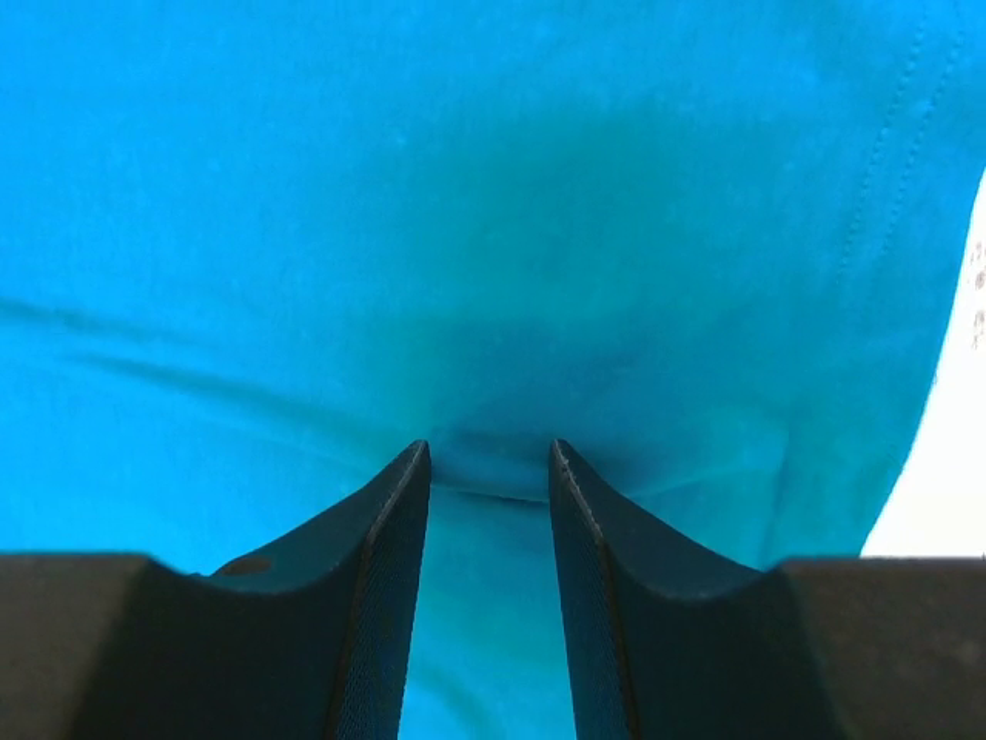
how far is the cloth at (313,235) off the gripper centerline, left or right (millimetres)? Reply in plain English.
The sideways correction needed to align the end effector with the cloth at (313,235) is 43mm left.
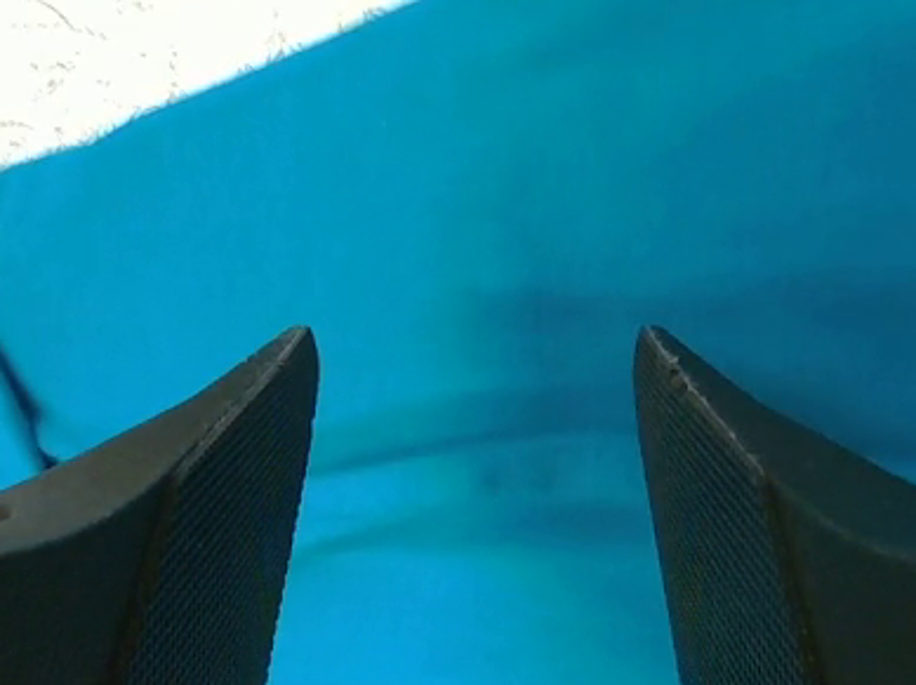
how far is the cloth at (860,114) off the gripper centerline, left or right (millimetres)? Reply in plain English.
The sideways correction needed to align the end effector with the cloth at (860,114) is 61mm right.
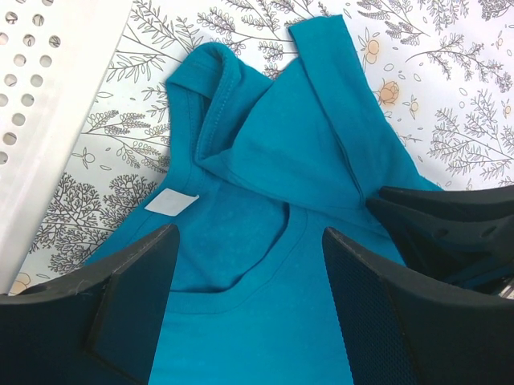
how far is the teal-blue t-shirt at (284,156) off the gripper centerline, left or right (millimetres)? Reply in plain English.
The sideways correction needed to align the end effector with the teal-blue t-shirt at (284,156) is 24mm right.
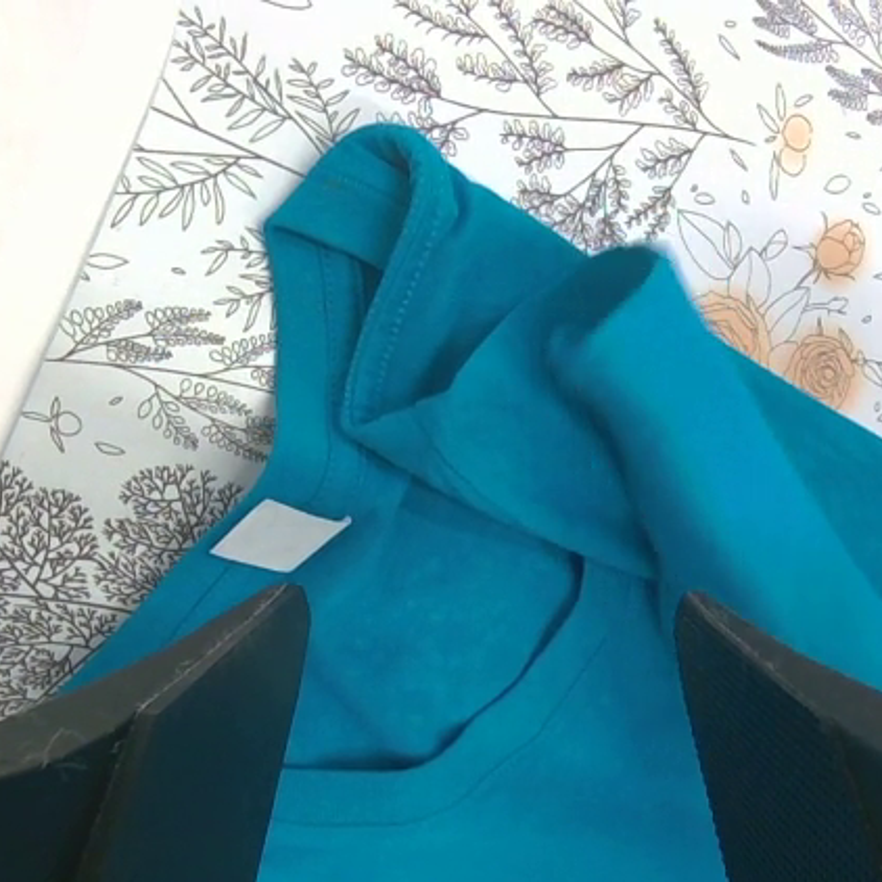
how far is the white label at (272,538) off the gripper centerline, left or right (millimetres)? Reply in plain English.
The sideways correction needed to align the end effector with the white label at (272,538) is 53mm left.
